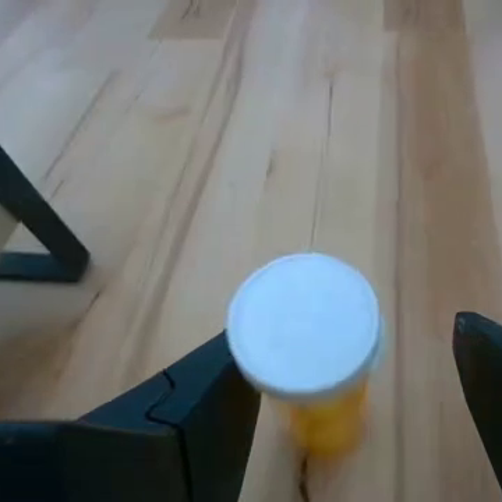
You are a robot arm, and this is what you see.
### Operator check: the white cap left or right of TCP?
Horizontally, the white cap is offset from the gripper to the left.

